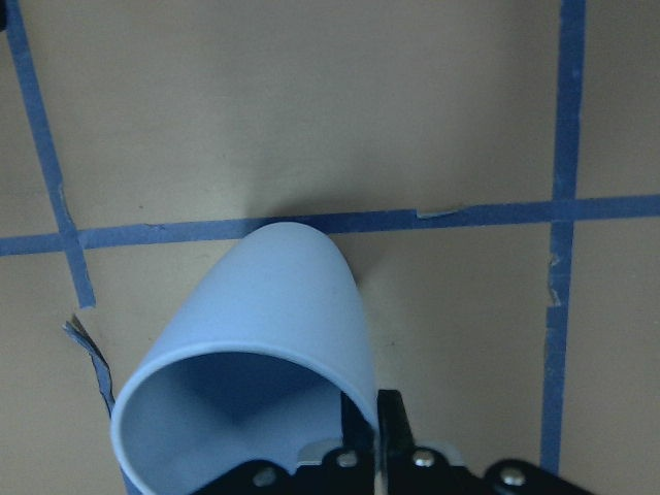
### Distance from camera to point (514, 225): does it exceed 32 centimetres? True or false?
False.

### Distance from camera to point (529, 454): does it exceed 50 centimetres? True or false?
False.

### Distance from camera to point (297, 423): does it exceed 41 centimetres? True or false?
False.

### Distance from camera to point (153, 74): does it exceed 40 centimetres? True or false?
False.

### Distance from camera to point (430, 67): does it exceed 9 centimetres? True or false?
True.

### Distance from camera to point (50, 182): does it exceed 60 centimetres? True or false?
False.

